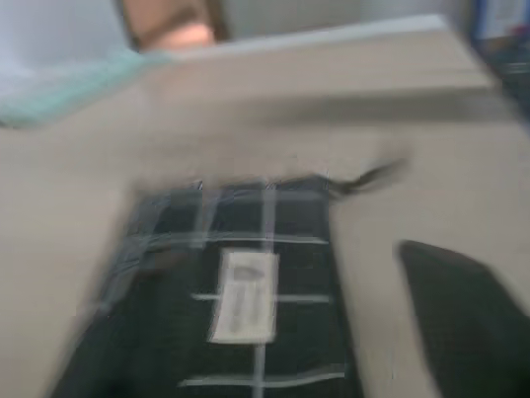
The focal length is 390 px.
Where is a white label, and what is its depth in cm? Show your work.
Position in the image: (244, 311)
Edge pixels: (220, 296), (273, 299)
Span in pixels = √((273 - 220)² + (299 - 296)²) = 53 px
Actual span ≈ 2.5 cm
Depth = focal length × actual span / span in pixels = 390 × 2.5 / 53 = 18.4 cm
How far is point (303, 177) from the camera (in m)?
0.260
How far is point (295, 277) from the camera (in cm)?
18.8
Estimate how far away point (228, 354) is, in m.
0.155
